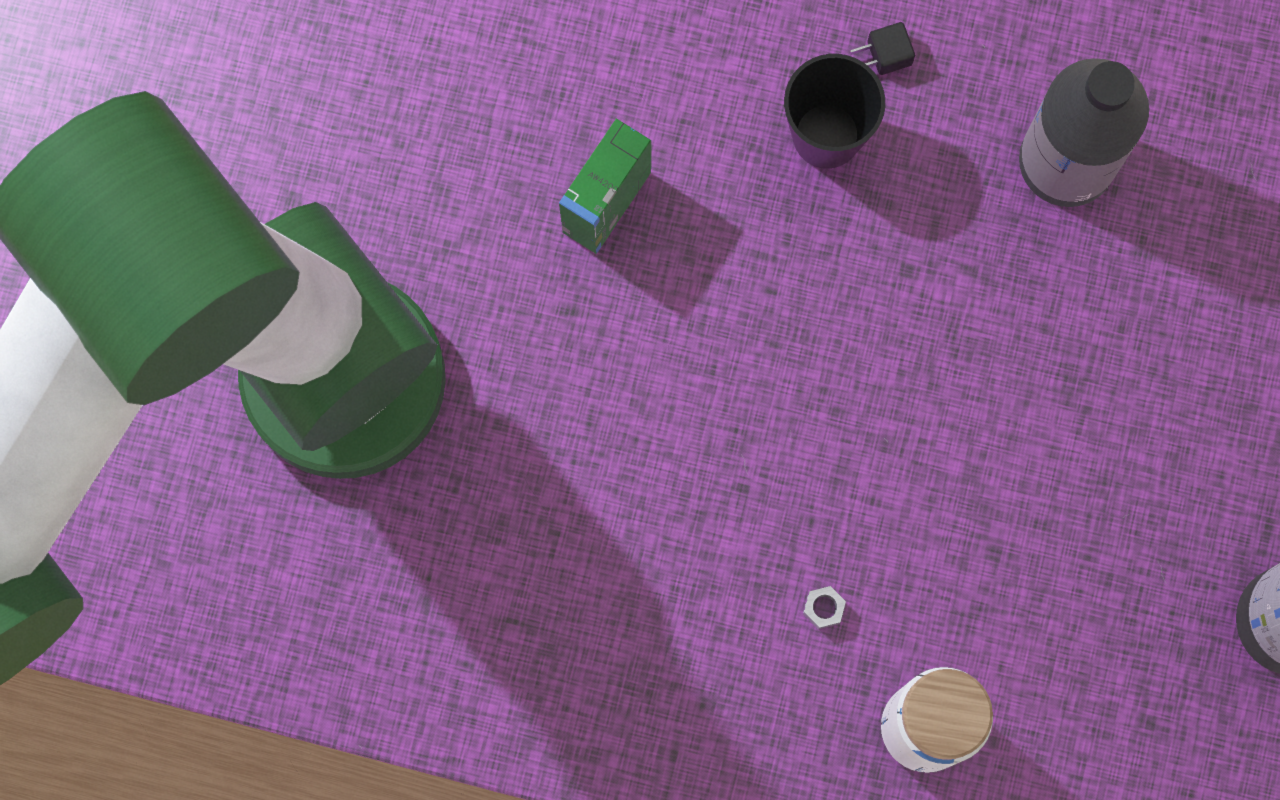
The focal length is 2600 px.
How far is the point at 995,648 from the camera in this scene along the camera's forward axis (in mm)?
1797

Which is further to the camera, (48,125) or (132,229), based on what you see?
(48,125)

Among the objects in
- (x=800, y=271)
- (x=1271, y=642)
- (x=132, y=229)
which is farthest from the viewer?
(x=800, y=271)

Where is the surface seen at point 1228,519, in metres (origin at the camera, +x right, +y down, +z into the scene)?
(0.410, 0.083, 1.813)

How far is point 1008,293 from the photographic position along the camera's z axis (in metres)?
1.843

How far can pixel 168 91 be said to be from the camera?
6.144 ft

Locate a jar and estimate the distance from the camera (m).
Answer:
(937, 720), 1.648 m

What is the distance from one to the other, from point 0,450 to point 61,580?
125mm

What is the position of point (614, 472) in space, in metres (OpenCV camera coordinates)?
(-0.018, 0.051, 1.820)

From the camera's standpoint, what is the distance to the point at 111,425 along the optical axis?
135.8 cm

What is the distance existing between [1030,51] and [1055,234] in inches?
5.38

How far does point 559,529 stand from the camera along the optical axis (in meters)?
1.813

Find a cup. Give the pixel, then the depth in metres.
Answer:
(833,108), 1.865 metres

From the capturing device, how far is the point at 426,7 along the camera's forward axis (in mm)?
1884

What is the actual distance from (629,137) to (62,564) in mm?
492

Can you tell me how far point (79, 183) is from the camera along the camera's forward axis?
127.4 centimetres

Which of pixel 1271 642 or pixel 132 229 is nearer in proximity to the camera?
pixel 132 229

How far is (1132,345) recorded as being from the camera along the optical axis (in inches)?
72.29

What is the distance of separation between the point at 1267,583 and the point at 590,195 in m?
0.521
